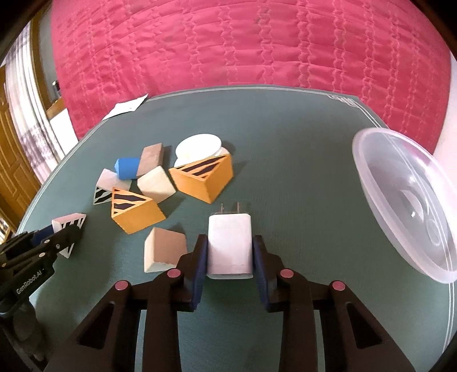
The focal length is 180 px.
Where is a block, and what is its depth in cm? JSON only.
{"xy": [202, 180], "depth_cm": 13.9}
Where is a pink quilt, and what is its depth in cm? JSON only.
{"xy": [226, 48], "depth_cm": 35.0}
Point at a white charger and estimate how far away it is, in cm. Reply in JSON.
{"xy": [229, 230], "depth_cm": 11.4}
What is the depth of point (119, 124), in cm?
35.1
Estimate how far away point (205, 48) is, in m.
0.355
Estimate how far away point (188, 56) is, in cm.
37.4
